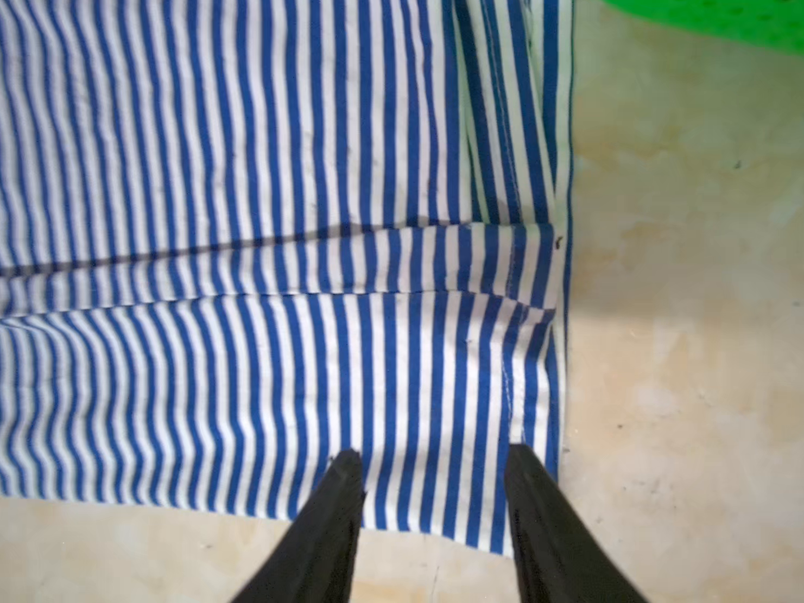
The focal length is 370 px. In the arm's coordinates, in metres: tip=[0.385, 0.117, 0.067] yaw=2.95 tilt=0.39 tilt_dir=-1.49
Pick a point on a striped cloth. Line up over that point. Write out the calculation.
Striped cloth: pixel (239, 160)
Going straight down, the gripper lands at: (442, 387)
Gap right in the image ≈ -0.080 m
Gap up in the image ≈ 0.086 m
Image right, in the arm's axes = (cos(yaw), sin(yaw)) = (cos(2.95), sin(2.95)) = (-0.982, 0.190)
Image up, in the arm's axes = (-sin(yaw), cos(yaw)) = (-0.190, -0.982)
Move = gap right * image right + gap up * image up = -0.080 * (-0.982, 0.190) + 0.086 * (-0.190, -0.982) = (0.062, -0.100) m
New position = tip + move = (0.385, 0.117) + (0.062, -0.100) = (0.447, 0.017) m
Distance to move = sqrt(0.062^2 + (-0.100)^2) = 0.118 m
Lined up already (within 0.02 m)? 0.118 >= 0.02, so no
